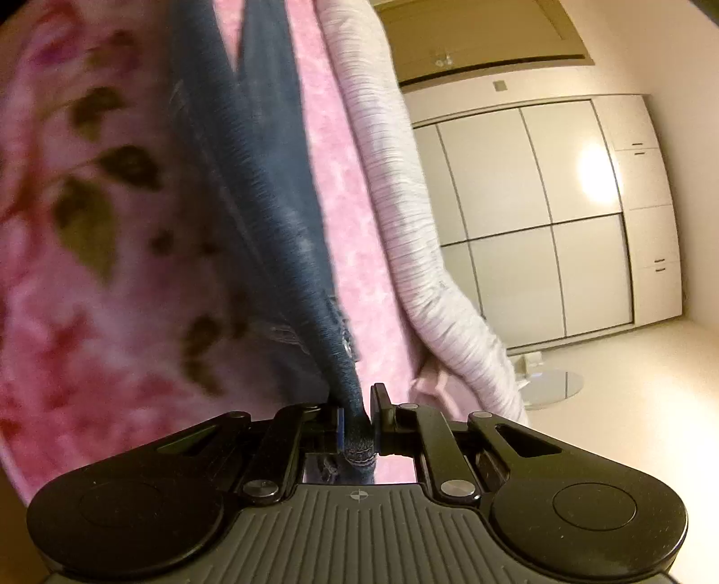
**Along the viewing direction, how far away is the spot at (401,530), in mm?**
49mm

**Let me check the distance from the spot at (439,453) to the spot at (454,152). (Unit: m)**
2.318m

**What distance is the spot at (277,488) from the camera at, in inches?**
2.3in

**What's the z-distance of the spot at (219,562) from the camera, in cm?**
3.9cm

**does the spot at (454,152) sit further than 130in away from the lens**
nope

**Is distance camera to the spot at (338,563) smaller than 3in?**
yep

